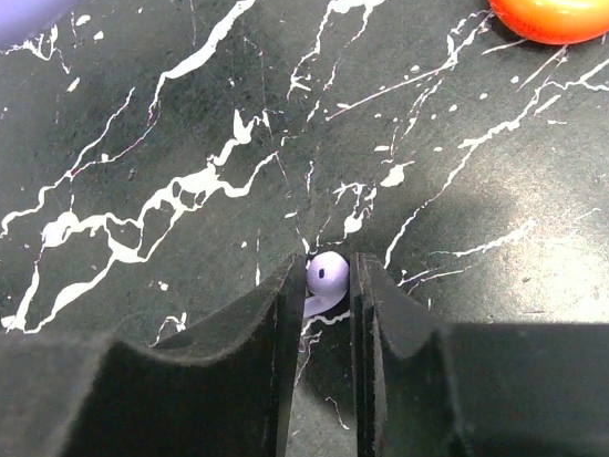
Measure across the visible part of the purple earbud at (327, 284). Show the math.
Actual size ≈ 2.1 cm
Endpoints: (325, 311), (330, 251)
Apparent size = √((330 - 325)² + (311 - 251)²) = 60 px
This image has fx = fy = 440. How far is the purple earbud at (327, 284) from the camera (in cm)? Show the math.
Depth = focal length · actual size / apparent size = 440 · 2.1 / 60 = 15.4 cm
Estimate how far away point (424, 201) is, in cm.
15.0
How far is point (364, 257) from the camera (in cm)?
13.6
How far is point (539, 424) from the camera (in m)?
0.030
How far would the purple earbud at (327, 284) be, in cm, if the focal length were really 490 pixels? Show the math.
Depth = focal length · actual size / apparent size = 490 · 2.1 / 60 = 17.1 cm
